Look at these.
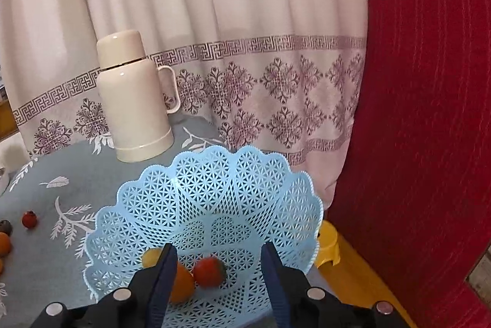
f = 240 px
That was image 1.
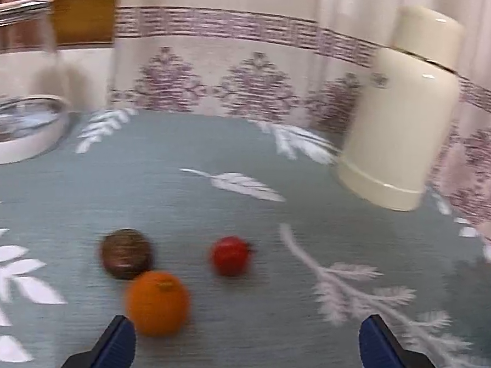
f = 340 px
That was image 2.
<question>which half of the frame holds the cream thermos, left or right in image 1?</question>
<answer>left</answer>
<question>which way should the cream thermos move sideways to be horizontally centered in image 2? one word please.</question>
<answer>left</answer>
